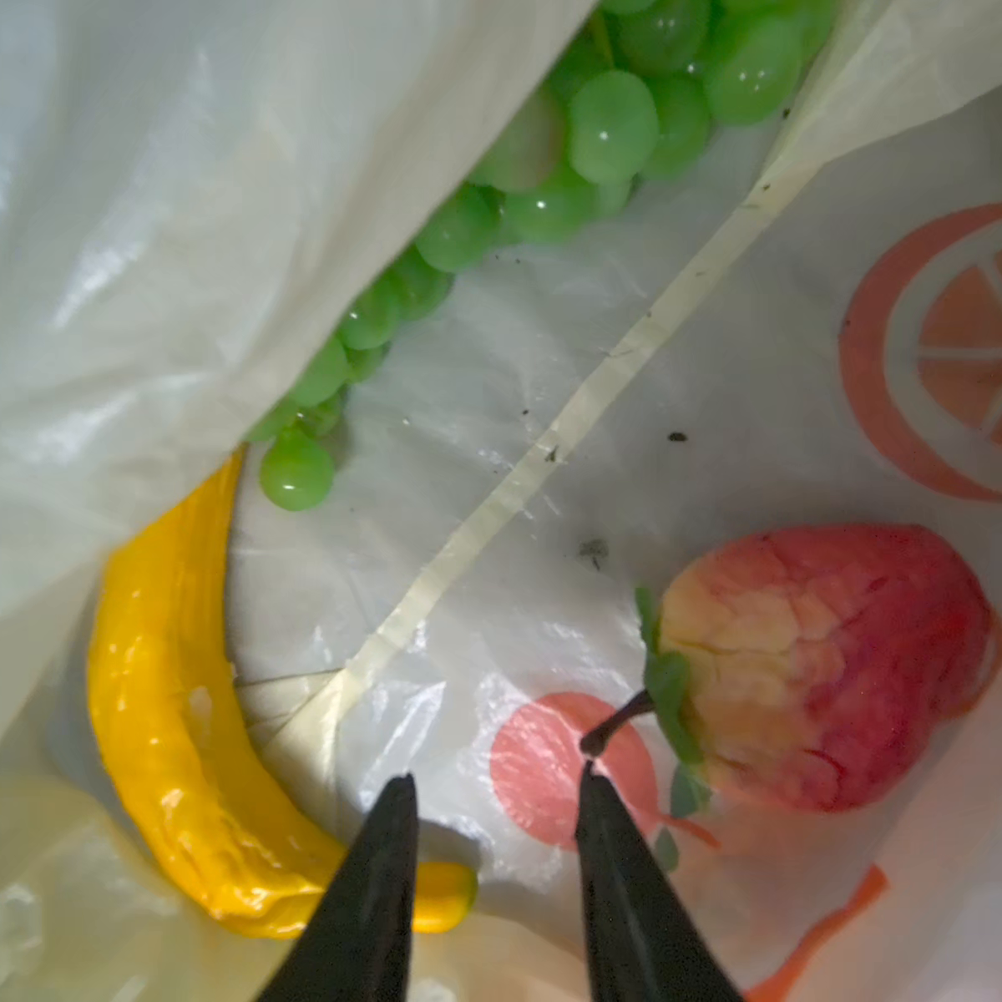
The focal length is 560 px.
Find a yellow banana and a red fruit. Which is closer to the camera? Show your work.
Yellow banana: pixel (230, 837), depth ≈ 14.3 cm
Red fruit: pixel (826, 624), depth ≈ 10.2 cm
Comparison: 10.2 < 14.3
Closer to the camera: red fruit
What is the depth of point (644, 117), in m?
0.11
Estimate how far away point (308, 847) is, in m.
0.15
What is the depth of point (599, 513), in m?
0.15
